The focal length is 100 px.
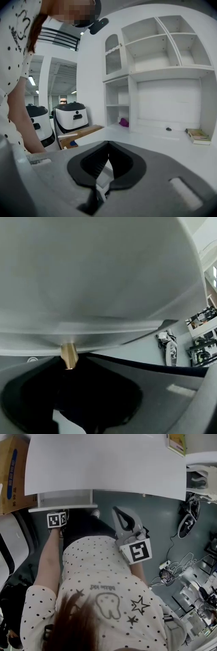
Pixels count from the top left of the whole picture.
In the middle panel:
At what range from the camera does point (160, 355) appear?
4.885 feet

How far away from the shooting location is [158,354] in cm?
146.0

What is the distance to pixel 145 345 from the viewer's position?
1356 mm

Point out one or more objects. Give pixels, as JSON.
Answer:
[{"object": "small brass knob", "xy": [68, 355]}]

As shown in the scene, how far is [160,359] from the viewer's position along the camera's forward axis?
4.760 ft

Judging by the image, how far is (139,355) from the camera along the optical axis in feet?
3.98
